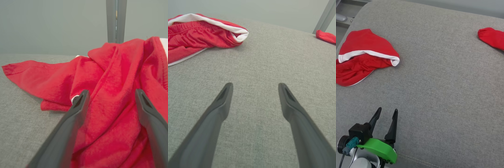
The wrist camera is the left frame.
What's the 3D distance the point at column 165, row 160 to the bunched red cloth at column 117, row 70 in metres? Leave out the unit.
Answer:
0.095
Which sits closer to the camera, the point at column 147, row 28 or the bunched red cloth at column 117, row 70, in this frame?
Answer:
bunched red cloth at column 117, row 70
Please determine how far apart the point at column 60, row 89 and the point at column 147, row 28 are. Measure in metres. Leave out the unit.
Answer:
0.464
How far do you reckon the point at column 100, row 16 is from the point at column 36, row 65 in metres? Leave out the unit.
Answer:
0.350
